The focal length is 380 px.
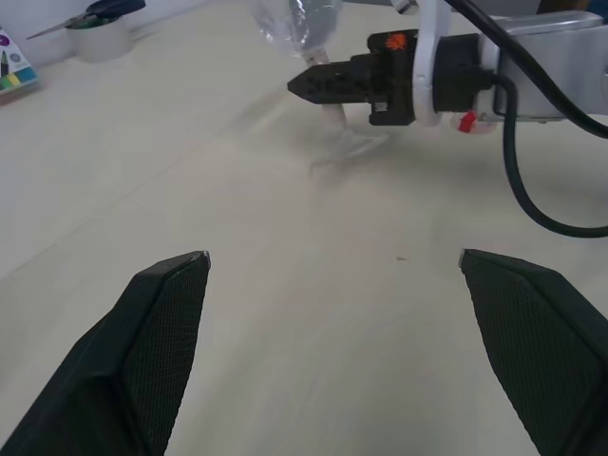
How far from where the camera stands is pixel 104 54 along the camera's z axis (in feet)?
1.81

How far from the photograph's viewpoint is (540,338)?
0.07 metres

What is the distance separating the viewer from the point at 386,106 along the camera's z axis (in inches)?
9.96

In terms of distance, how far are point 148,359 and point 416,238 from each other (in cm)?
21.7

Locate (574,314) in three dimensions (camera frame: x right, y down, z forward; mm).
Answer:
(47, 15, 65)

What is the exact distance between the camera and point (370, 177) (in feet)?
1.00

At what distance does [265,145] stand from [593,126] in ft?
0.81

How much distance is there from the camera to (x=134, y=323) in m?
0.06

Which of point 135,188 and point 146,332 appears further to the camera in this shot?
point 135,188

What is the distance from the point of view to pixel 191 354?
8.7 centimetres

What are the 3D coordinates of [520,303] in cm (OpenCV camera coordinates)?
(4.4, 1.5, 7.6)

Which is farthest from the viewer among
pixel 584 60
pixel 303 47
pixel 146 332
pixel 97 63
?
pixel 97 63

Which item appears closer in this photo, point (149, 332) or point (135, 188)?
point (149, 332)

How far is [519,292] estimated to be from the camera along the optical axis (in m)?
0.08

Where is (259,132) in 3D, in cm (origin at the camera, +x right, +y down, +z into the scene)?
(-4.5, -9.6, 37.1)

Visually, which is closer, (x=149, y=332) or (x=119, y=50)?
(x=149, y=332)

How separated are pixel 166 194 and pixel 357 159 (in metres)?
0.16

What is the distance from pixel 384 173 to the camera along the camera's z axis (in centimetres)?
30.8

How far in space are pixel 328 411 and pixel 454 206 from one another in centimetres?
17.2

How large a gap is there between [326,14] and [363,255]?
0.17 meters

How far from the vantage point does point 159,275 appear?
3.00 inches

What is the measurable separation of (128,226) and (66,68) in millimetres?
408

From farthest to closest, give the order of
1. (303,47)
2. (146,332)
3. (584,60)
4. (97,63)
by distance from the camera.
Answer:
(97,63) → (303,47) → (584,60) → (146,332)
